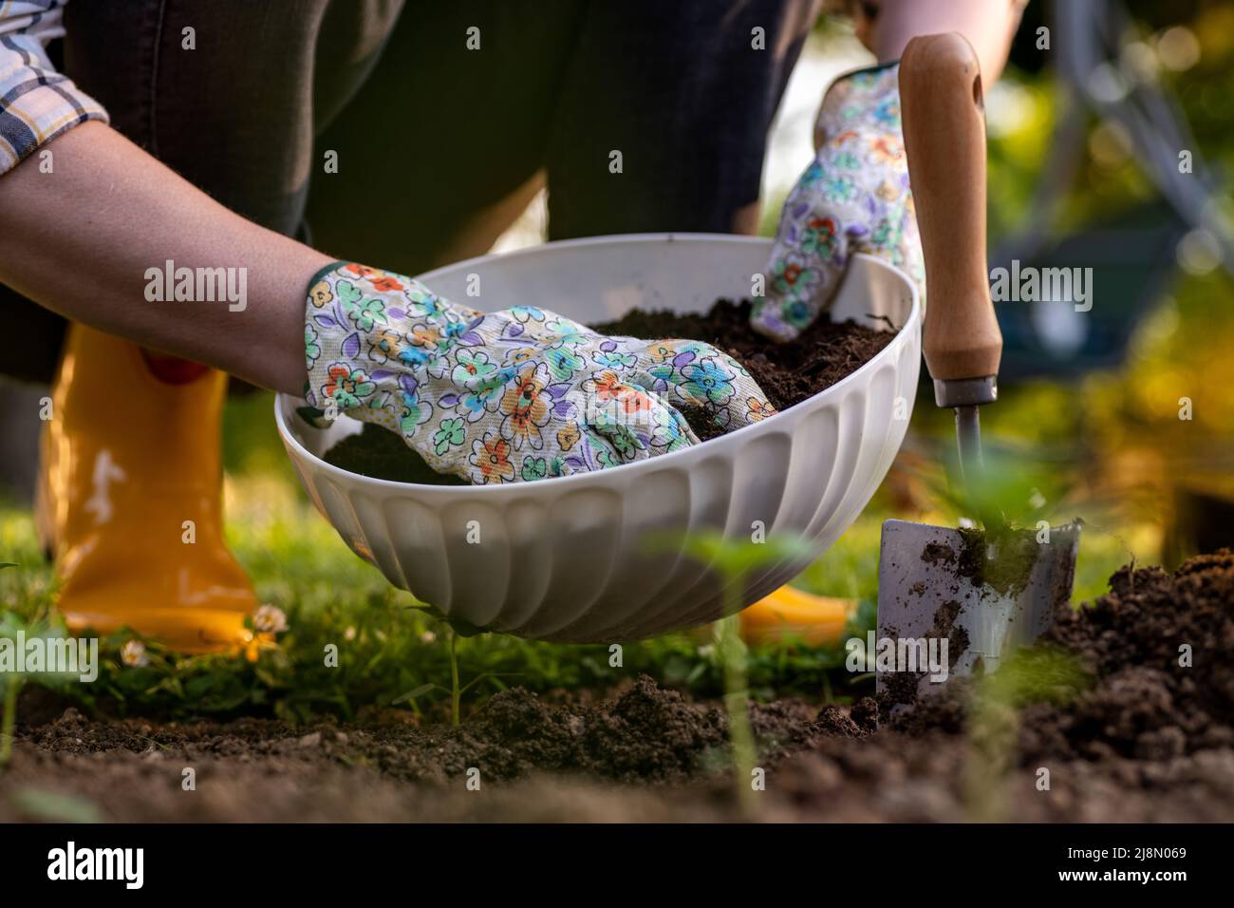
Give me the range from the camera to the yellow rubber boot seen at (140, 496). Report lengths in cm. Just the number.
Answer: 95.7
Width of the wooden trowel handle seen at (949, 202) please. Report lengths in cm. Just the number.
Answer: 2.7
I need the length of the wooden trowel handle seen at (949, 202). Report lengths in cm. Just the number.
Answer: 14.0
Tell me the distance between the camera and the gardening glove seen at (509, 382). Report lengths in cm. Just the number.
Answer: 67.3
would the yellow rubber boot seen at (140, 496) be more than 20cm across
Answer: No
